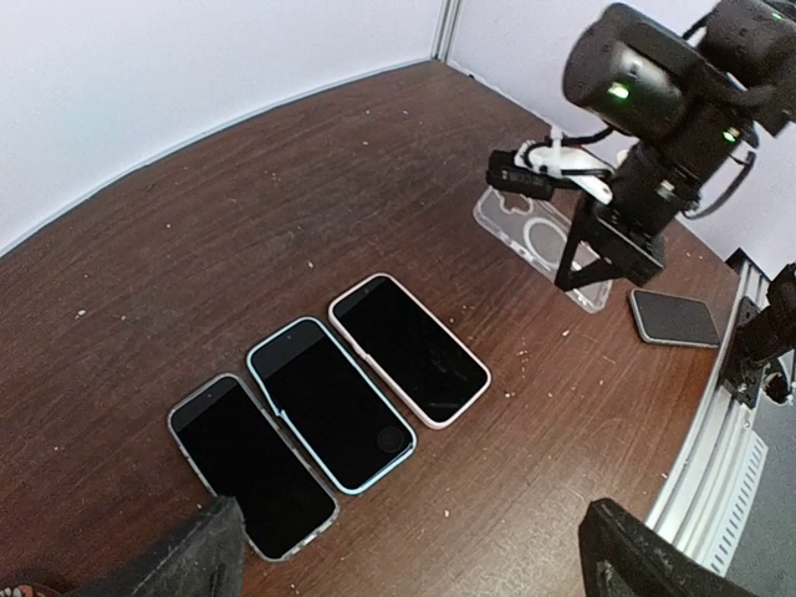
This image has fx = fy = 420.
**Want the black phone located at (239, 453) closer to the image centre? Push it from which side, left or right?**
left

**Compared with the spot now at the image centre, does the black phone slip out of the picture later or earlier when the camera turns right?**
earlier

